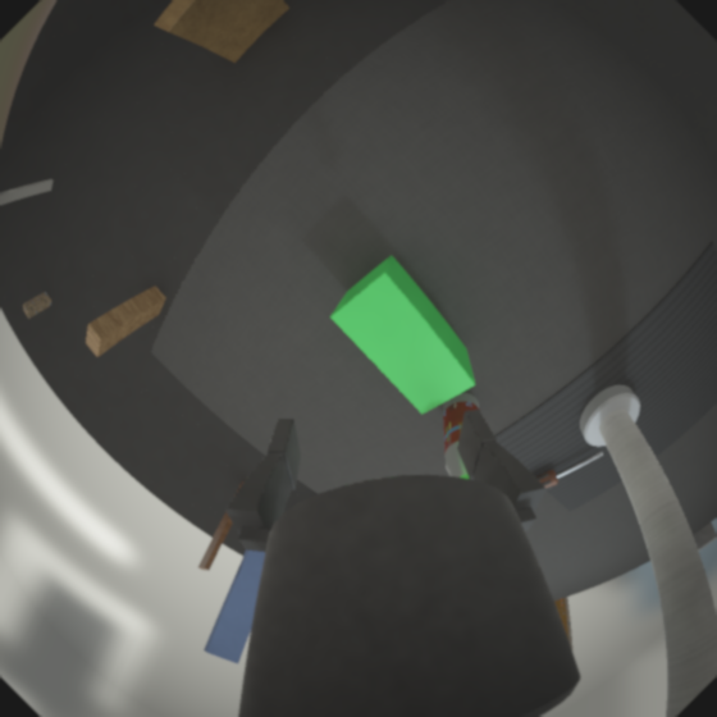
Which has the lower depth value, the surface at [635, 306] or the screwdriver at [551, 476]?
The surface at [635, 306]

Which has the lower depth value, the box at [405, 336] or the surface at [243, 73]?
The box at [405, 336]

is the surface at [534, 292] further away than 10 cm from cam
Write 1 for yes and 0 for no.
1

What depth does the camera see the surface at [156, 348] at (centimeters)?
37.7 cm

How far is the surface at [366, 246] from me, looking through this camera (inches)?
10.1 in

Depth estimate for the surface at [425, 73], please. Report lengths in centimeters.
16.3 cm

